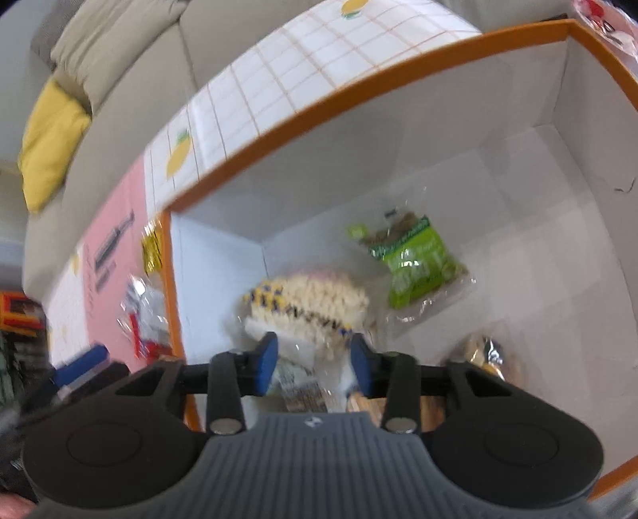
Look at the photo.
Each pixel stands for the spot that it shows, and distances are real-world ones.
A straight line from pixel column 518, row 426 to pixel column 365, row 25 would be 399 mm long.
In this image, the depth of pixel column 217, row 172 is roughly 165 mm.
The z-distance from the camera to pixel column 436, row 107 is 148 mm.
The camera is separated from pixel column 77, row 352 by 494 mm.
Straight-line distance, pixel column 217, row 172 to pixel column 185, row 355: 109 mm.
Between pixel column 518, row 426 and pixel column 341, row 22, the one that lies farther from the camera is pixel column 341, row 22.
